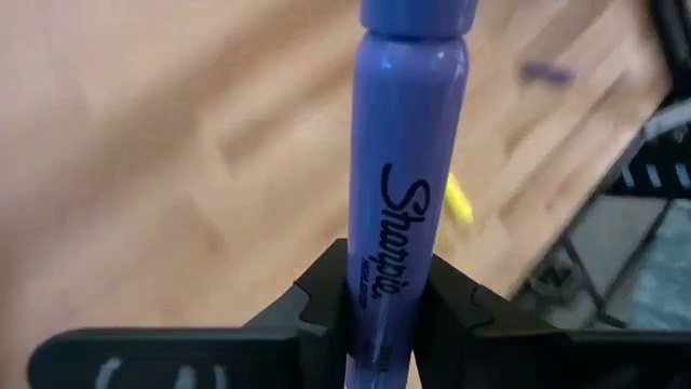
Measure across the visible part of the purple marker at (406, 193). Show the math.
Real span ≈ 1.7 cm
Endpoints: (350, 187), (441, 197)
Span in the image = sqrt((441 - 350)^2 + (197 - 187)^2) = 92 px
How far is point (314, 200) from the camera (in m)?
0.316
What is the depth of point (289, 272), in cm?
31.0
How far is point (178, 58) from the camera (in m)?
0.263
